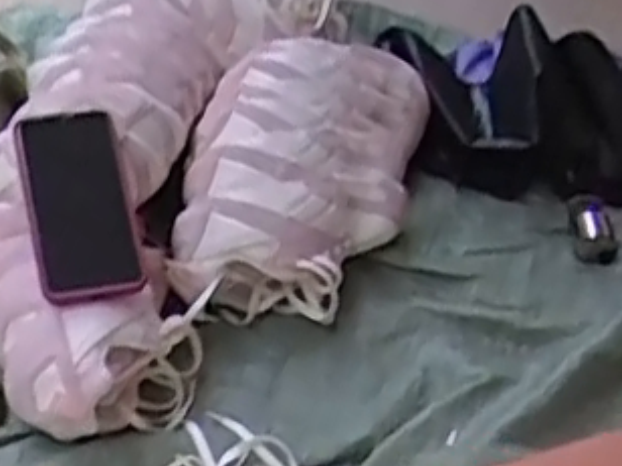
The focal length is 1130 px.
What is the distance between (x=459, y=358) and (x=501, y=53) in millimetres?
428

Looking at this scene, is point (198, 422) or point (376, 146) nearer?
point (198, 422)

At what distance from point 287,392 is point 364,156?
0.838 ft

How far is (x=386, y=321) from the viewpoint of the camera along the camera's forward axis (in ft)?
3.575

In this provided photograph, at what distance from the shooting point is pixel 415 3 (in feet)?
6.946

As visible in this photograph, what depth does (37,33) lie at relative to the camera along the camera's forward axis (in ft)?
4.123

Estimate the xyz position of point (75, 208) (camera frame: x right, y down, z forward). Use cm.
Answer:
(-18.7, -1.9, 90.0)

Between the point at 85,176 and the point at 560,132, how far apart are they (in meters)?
0.502

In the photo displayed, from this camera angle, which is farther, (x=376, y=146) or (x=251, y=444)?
(x=376, y=146)

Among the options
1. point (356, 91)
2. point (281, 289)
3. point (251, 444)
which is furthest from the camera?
point (356, 91)

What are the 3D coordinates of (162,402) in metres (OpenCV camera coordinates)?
(-0.127, 0.145, 0.955)

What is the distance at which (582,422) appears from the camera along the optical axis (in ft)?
3.155

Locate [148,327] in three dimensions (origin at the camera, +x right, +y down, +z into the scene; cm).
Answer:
(-13.1, 7.6, 90.6)

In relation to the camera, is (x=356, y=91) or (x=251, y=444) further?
(x=356, y=91)

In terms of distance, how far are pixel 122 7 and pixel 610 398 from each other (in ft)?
1.917

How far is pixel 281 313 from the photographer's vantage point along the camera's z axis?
3.372ft

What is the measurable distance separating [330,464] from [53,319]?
0.841ft

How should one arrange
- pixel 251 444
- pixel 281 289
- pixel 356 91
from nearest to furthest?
pixel 251 444
pixel 281 289
pixel 356 91

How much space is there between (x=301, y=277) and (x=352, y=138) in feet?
0.576

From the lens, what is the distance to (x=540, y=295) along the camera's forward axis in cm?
109.8

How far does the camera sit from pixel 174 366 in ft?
3.118

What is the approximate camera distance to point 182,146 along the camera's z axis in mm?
1042

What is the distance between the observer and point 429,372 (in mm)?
1008
